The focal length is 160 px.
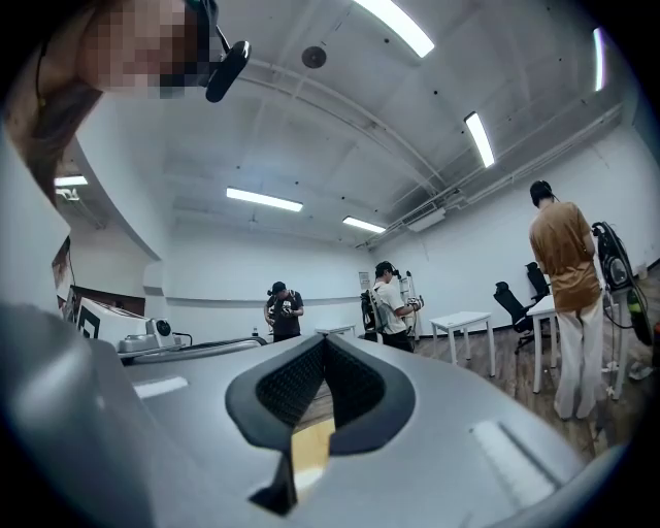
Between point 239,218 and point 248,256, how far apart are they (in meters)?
0.779

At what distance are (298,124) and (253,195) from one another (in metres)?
1.101

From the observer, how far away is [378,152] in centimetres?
198.6

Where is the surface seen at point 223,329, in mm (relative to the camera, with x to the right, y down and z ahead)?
(-1834, 1220, 2266)

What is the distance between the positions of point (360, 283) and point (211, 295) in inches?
132.67

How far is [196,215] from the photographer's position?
2390 millimetres

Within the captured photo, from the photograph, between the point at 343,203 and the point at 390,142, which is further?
the point at 343,203

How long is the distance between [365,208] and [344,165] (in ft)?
4.131

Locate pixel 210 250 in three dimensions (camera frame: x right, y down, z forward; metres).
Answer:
(-2.223, -0.177, 2.520)

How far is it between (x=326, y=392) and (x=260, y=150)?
3.343 metres

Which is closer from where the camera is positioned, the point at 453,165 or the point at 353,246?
the point at 453,165

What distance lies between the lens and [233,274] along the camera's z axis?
103.33 inches

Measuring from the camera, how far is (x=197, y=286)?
88.14 inches

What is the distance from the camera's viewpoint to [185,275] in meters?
2.169

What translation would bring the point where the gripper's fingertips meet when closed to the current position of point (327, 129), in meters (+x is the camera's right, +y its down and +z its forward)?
(-0.011, -1.761, 1.584)

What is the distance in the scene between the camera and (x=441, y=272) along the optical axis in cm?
299.5

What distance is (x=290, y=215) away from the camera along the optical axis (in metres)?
3.154

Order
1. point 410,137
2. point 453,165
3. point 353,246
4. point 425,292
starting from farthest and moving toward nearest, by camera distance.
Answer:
1. point 353,246
2. point 425,292
3. point 453,165
4. point 410,137

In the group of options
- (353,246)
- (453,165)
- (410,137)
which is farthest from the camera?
(353,246)

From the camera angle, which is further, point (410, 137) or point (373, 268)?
point (373, 268)

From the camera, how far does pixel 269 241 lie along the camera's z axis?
10.365ft

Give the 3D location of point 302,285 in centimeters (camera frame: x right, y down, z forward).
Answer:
(-55.9, 55.0, 326.4)

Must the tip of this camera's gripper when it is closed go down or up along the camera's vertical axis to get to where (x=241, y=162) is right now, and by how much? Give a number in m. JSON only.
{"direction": "up", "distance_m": 1.482}

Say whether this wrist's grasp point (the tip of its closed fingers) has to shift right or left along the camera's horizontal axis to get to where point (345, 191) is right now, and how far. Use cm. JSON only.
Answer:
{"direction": "right", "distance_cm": 33.2}

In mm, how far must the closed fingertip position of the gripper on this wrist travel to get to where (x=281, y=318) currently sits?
2116

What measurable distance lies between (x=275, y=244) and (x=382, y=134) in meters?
2.781

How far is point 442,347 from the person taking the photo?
2.231 metres
